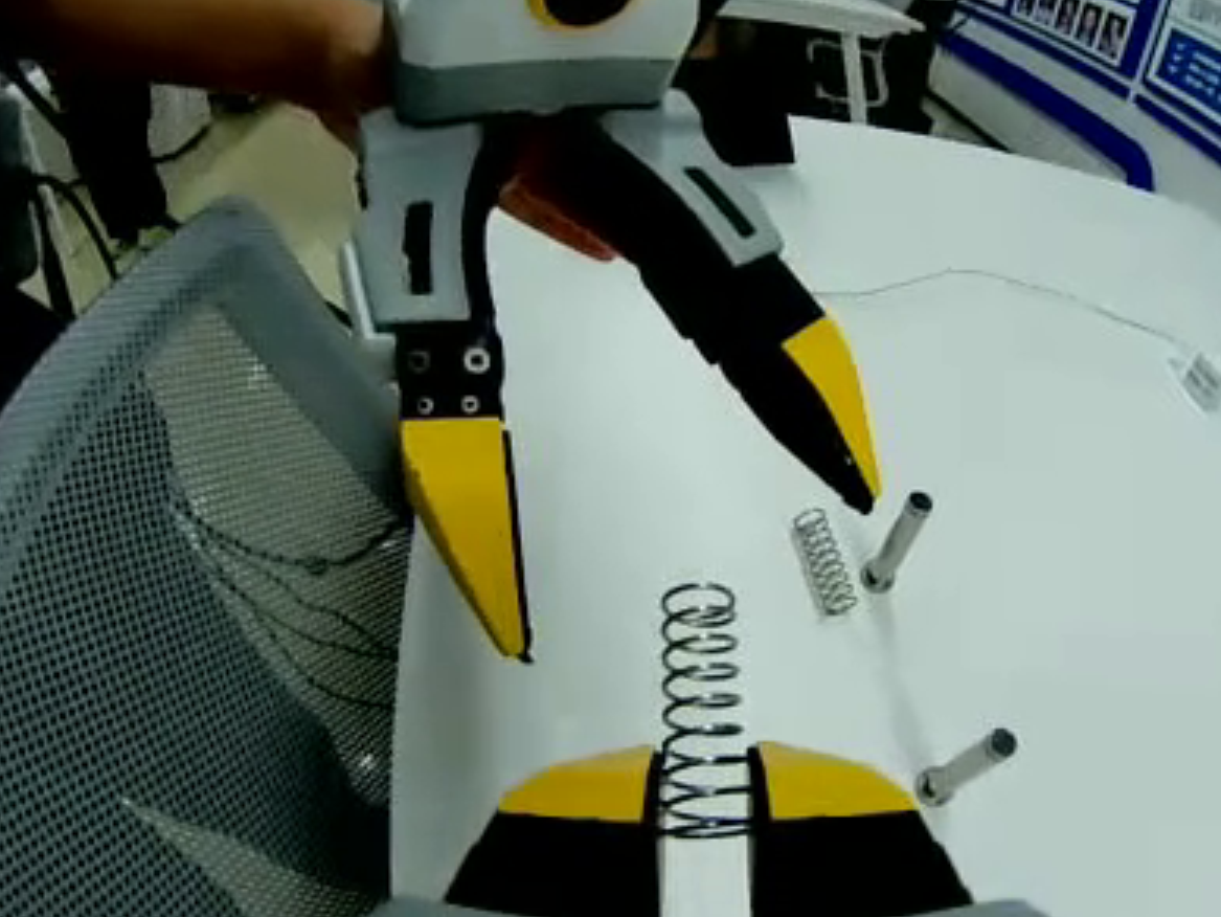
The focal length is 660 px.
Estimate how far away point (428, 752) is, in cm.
21.6
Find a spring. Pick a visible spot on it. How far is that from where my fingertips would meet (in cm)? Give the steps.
Where the fingertips would meet: at (731, 741), depth ≈ 12.5 cm
Spring: at (830, 579), depth ≈ 28.7 cm
Ahead = object depth - fingertip depth = 28.7 - 12.5 = 16.2 cm
Right of the fingertips ≈ 4.9 cm
Down from the fingertips ≈ 0.1 cm
Straight-line distance = sqrt(ahead^2 + right^2 + down^2) = sqrt(16.2^2 + 4.9^2 + 0.1^2) = 16.9 cm
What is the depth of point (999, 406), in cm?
40.7
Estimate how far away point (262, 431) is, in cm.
24.4
